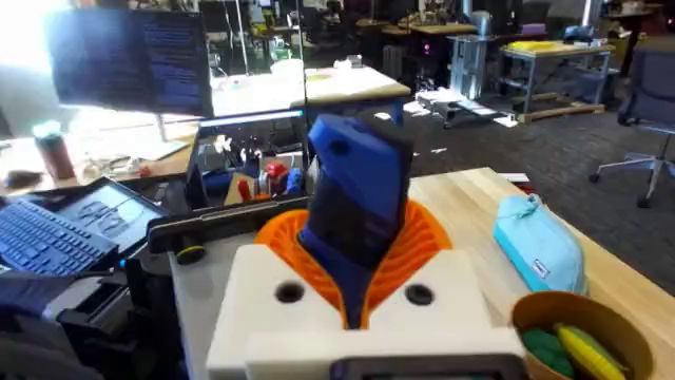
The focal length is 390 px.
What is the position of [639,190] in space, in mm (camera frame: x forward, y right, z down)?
(2468, 1897, 58)

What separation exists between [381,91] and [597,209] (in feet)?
4.845

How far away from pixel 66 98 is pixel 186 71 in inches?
19.57

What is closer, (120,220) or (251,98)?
(120,220)

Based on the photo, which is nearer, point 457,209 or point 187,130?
point 457,209

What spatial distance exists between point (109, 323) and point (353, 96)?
196.6cm

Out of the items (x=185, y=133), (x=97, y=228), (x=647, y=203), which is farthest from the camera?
(x=647, y=203)

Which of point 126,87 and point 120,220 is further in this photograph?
point 126,87

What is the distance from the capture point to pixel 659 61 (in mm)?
2059

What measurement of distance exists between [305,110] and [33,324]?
1754 millimetres

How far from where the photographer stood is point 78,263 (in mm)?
692

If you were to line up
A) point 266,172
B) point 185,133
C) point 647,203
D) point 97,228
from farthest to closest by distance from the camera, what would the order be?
point 647,203 → point 185,133 → point 266,172 → point 97,228

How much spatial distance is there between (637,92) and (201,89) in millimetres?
2342

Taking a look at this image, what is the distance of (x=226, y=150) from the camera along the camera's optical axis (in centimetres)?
253.5

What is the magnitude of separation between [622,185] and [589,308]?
267.6cm

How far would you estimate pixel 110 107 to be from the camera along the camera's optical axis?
1395 mm

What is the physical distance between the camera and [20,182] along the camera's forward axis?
1.238m

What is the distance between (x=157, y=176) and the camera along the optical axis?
1258 millimetres

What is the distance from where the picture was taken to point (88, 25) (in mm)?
1291

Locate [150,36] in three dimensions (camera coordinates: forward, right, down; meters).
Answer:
(1.269, -0.636, -0.477)

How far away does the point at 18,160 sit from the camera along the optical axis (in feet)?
4.541

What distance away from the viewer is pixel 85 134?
164.1cm

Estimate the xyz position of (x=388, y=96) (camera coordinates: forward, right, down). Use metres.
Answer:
(2.226, 0.260, -0.489)
